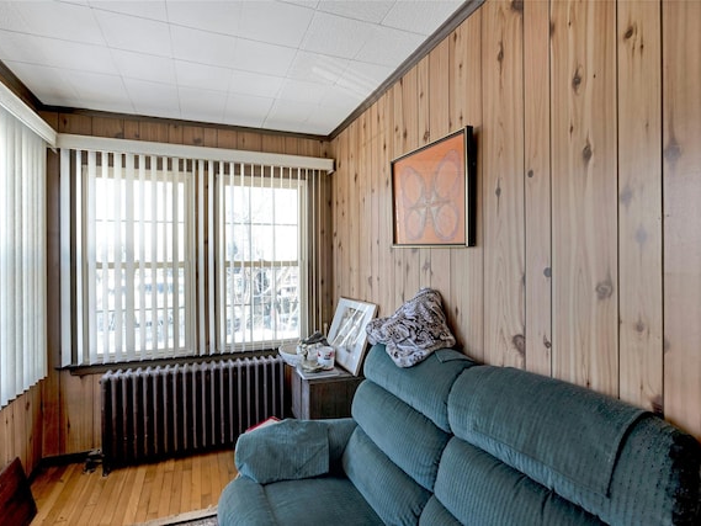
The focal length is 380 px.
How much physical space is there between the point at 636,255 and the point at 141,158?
120 inches

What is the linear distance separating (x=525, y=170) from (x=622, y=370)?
753 mm

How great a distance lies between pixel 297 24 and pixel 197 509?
107 inches

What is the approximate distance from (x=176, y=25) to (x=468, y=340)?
80.2 inches

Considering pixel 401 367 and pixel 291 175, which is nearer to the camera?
pixel 401 367

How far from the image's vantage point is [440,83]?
6.42 feet

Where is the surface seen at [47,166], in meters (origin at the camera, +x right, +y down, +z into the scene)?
(-2.18, -0.69, 2.67)

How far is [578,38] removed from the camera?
4.16ft

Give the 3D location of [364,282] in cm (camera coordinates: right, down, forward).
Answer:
(10, 15, 283)

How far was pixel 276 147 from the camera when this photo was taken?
3.32 metres

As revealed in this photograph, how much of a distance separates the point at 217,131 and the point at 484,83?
2.26 metres

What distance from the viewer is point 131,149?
275 centimetres

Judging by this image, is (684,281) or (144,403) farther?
(144,403)

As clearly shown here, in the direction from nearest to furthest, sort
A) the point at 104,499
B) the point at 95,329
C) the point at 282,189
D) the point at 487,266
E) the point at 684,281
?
the point at 684,281 < the point at 487,266 < the point at 104,499 < the point at 95,329 < the point at 282,189

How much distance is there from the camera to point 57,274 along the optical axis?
268 centimetres

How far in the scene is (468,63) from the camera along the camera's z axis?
69.3 inches

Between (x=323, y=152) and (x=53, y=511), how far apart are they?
3161 millimetres

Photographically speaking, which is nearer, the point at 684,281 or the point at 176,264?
the point at 684,281

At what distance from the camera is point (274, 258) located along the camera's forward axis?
3.22m

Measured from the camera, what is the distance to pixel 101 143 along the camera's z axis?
8.81ft

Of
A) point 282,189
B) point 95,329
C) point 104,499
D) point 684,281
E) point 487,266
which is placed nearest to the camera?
point 684,281

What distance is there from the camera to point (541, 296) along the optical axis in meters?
1.41

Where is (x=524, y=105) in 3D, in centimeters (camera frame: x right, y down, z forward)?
(66, -60, 148)
